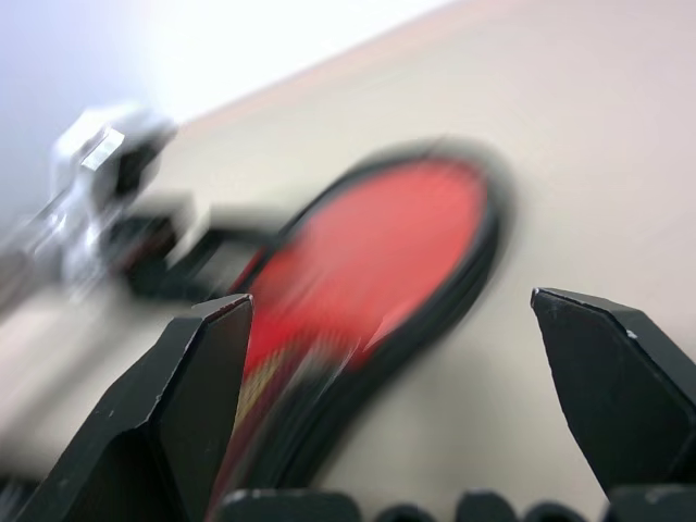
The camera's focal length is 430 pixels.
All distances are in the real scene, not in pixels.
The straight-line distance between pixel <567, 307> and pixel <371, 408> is 126 millimetres.
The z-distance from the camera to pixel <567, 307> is 89 millimetres.
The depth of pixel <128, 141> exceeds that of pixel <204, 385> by 190 millimetres.
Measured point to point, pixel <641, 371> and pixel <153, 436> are 74 millimetres apart.
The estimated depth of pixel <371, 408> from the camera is 196 millimetres.
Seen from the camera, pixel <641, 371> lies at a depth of 67 millimetres.
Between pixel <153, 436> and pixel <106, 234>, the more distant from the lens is pixel <106, 234>.
